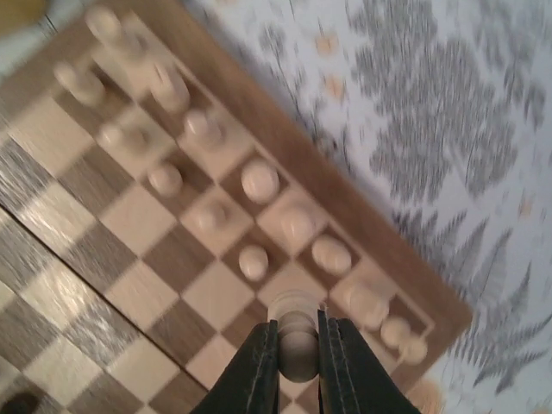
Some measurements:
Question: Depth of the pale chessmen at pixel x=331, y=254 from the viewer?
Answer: Roughly 20.9 cm

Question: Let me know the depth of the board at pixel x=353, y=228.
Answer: Roughly 21.8 cm

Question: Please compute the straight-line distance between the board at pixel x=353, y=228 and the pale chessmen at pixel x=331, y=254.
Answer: Roughly 2.2 cm

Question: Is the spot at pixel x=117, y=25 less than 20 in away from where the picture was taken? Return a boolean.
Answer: True

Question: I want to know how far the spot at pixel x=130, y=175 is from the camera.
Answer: Roughly 20.7 cm

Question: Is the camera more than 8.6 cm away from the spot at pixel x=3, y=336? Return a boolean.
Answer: True

